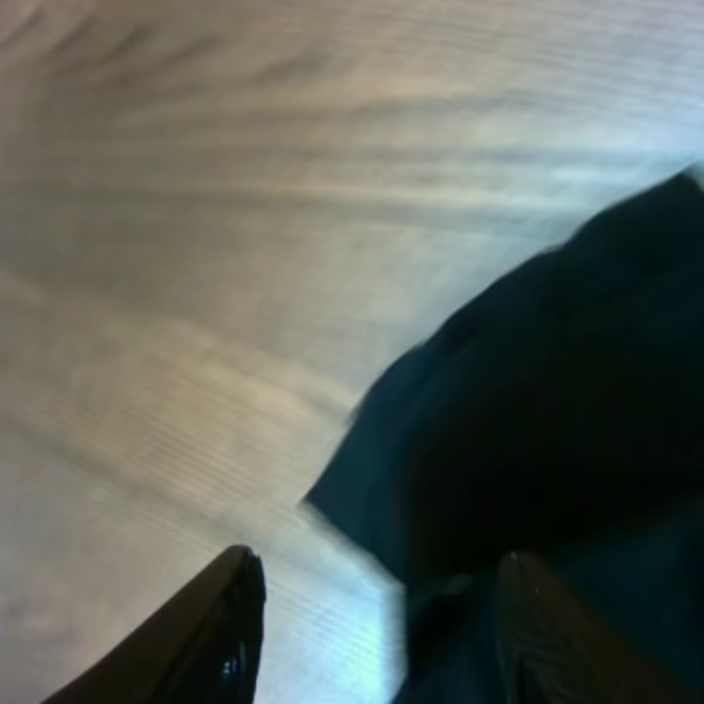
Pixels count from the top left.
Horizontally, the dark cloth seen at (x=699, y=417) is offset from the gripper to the right.
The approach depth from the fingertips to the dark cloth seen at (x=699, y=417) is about 97 mm.
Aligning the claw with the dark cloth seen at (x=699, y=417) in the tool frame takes 98 mm to the right and 29 mm down.
